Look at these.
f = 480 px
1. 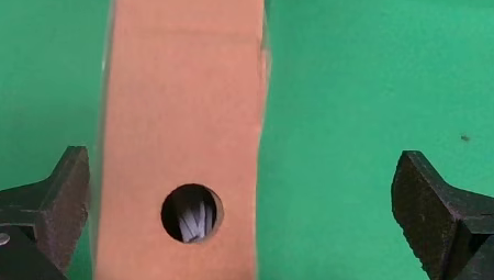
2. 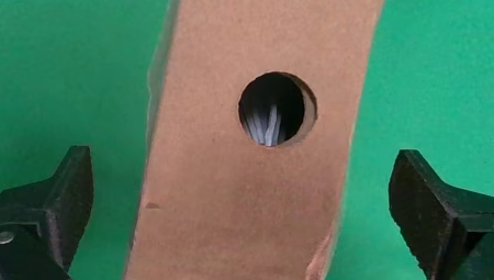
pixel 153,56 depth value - 13.2 inches
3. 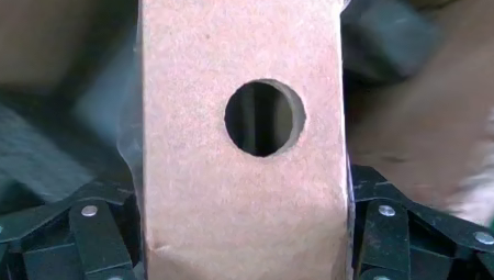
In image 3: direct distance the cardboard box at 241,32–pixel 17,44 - 10.1 inches
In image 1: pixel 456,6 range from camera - 15.7 inches
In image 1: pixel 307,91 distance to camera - 15.0 inches
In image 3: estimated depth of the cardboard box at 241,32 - 4.5 inches
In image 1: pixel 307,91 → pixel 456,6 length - 5.6 inches
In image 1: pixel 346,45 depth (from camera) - 15.3 inches
